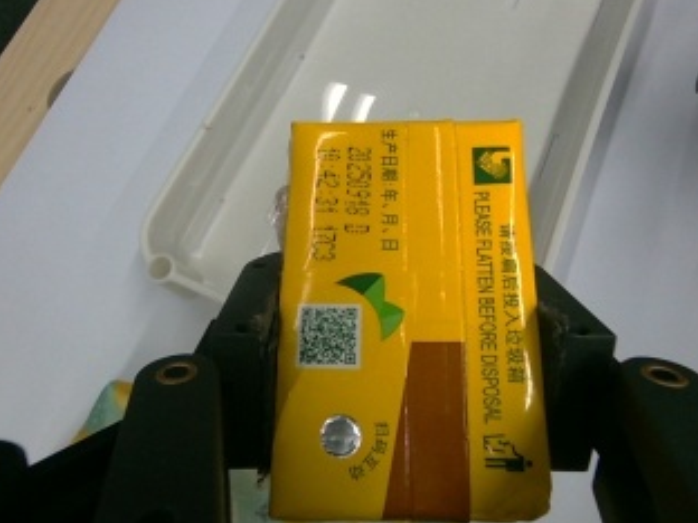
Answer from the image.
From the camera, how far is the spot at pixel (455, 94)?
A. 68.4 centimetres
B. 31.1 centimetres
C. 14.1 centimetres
B.

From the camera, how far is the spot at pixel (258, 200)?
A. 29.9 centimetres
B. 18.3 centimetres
A.

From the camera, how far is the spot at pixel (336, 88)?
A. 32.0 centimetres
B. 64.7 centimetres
A.

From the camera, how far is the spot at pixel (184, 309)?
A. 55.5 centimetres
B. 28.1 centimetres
B.

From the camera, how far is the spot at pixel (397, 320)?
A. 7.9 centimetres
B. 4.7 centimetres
A.

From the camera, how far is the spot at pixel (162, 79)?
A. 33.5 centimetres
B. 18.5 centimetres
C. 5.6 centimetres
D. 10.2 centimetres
A.

